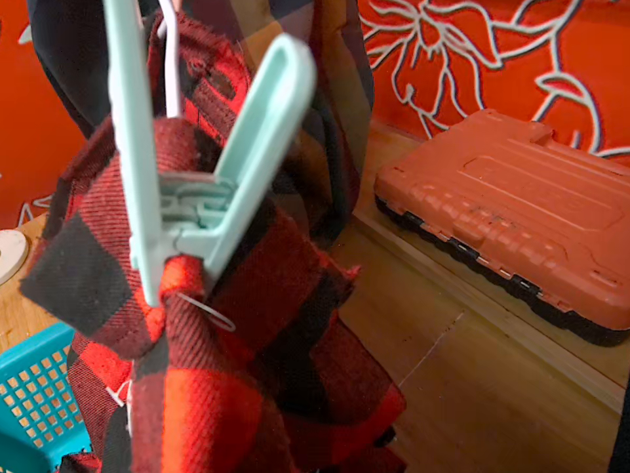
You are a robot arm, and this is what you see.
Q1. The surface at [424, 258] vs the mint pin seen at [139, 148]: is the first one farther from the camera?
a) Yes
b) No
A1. a

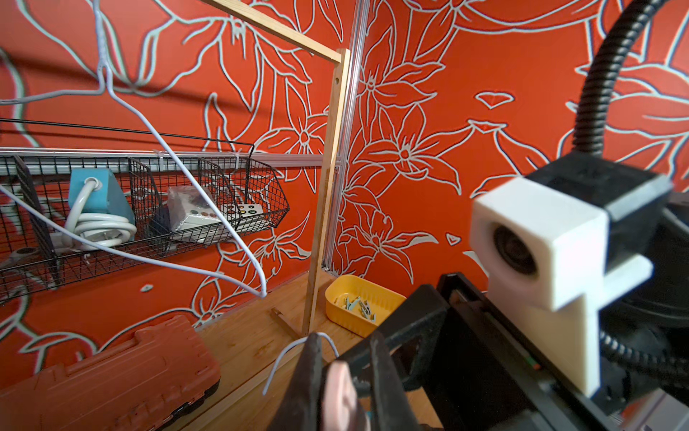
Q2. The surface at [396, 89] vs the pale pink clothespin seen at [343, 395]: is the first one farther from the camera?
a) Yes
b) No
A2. a

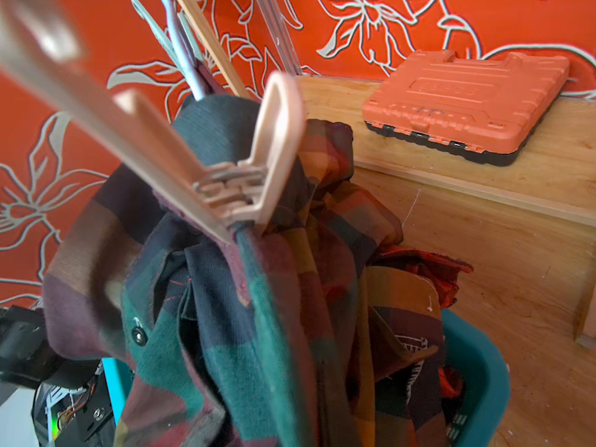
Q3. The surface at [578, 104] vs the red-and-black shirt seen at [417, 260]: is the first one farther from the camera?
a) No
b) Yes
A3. b

